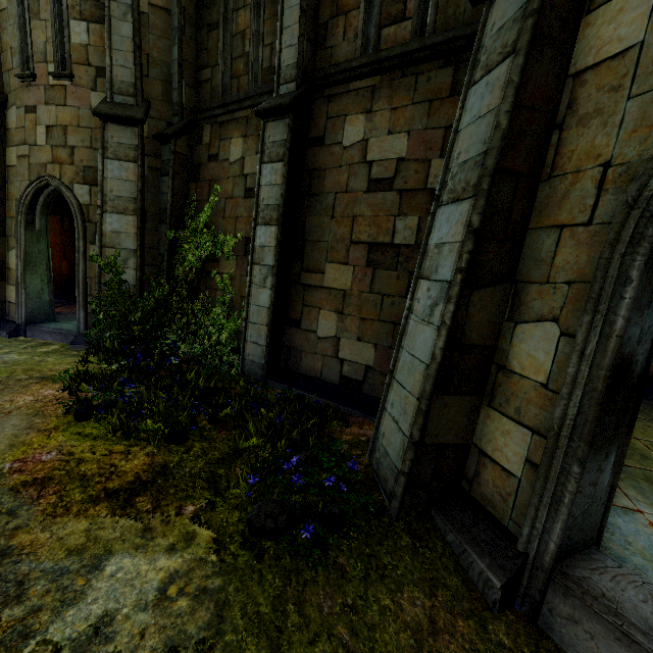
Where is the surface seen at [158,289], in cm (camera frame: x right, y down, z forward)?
(-388, -86, 754)

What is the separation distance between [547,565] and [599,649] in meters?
0.54

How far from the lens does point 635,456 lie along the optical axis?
5047 mm

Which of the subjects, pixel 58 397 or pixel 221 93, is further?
pixel 221 93

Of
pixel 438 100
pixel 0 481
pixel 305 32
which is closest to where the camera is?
pixel 0 481

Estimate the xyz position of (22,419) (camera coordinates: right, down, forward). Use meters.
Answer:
(-4.14, 1.27, 4.46)

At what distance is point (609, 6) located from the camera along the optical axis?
2578 mm

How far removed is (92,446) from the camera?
4008 millimetres

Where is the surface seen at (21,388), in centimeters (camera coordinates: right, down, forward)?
(-502, 102, 538)

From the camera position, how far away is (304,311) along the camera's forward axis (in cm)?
645

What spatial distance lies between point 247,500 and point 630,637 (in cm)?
301

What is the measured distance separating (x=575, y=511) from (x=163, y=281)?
865cm

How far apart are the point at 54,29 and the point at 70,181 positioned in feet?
10.6

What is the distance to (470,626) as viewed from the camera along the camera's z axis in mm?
2592

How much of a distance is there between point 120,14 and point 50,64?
2081mm

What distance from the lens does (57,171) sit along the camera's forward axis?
7863mm

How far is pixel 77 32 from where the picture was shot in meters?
7.38

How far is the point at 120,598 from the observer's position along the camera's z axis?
2.32 metres

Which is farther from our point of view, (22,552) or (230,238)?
(230,238)

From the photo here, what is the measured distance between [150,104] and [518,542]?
10.5 m

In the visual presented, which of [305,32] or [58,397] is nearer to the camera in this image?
[58,397]

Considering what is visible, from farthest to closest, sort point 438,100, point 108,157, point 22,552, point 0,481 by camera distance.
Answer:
point 108,157, point 438,100, point 0,481, point 22,552

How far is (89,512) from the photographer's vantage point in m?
3.02
